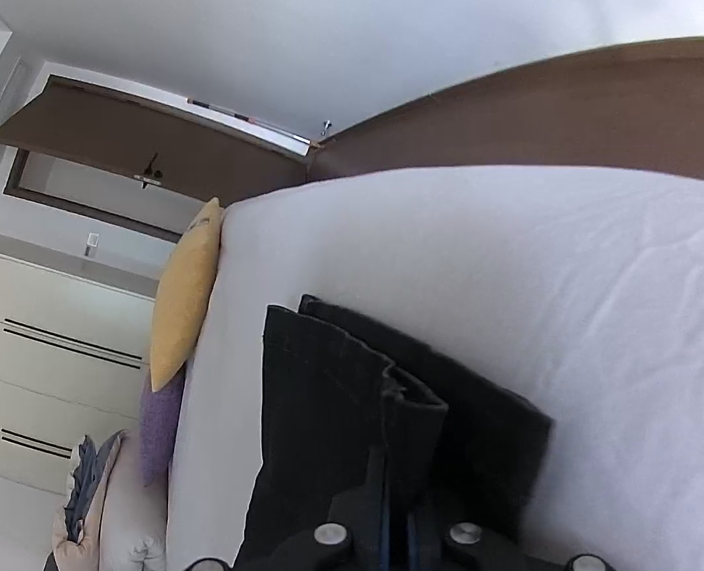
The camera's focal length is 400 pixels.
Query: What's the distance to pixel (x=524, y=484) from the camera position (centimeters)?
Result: 9.4 centimeters
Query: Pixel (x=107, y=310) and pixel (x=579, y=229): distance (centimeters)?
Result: 300.9 centimeters
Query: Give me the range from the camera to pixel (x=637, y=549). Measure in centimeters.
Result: 6.4 centimeters
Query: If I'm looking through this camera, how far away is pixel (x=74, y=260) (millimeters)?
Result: 2651 millimeters
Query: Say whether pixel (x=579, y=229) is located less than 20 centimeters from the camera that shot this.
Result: yes
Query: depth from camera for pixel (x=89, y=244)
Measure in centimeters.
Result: 277.8 centimeters
